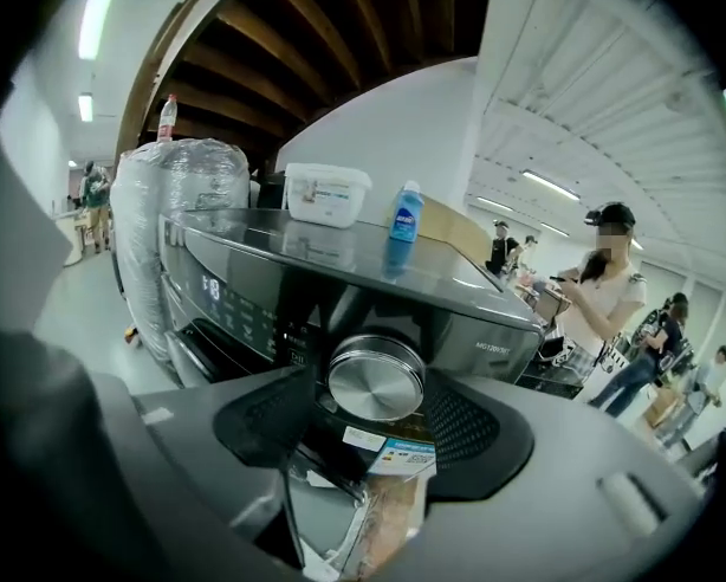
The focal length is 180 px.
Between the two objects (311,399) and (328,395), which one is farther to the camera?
(328,395)

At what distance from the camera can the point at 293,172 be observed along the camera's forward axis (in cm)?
28.3

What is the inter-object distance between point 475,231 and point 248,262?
99.8 cm

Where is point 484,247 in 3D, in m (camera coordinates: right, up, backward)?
(0.598, 0.209, -0.757)

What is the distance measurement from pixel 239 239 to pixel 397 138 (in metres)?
1.657

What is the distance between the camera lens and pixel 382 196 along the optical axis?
4.683 ft

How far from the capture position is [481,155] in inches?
110.16

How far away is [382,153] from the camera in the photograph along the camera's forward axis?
126.6 cm

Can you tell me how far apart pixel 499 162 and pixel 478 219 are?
1581 millimetres

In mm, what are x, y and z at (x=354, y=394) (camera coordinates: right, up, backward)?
(-6, -66, -105)

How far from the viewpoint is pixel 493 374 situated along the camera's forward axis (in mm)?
97

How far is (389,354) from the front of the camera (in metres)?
0.096

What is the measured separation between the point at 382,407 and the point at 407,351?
0.135 ft

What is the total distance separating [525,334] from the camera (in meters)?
0.086

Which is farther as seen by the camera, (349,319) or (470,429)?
(349,319)

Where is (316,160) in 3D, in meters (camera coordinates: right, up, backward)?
(-0.462, 1.258, -1.452)

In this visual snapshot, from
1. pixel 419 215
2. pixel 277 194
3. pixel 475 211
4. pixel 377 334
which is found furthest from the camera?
pixel 475 211

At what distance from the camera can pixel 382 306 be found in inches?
4.09

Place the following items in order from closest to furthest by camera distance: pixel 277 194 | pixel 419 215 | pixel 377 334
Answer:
pixel 377 334 < pixel 419 215 < pixel 277 194

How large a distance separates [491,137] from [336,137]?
2.830 metres

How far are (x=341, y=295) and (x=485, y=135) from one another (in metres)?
3.899

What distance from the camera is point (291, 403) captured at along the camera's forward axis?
0.072 m

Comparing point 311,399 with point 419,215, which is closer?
point 311,399
